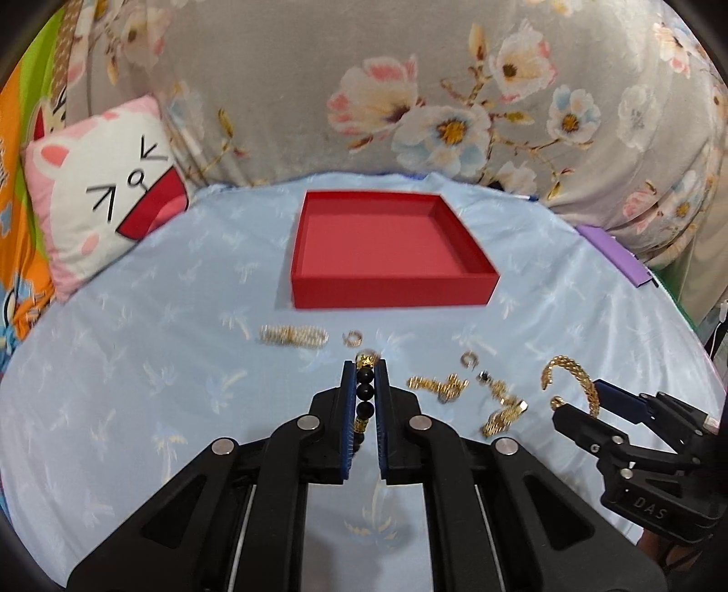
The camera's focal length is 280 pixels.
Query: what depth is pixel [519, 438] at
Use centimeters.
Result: ~20.2 centimeters.
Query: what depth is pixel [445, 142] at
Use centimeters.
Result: ~52.5 centimeters.
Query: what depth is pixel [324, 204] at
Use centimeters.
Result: ~46.7 centimeters.
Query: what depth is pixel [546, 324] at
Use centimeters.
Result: ~31.5 centimeters.
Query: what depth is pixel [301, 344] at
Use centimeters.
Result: ~27.3 centimeters.
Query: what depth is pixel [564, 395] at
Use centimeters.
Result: ~23.1 centimeters.
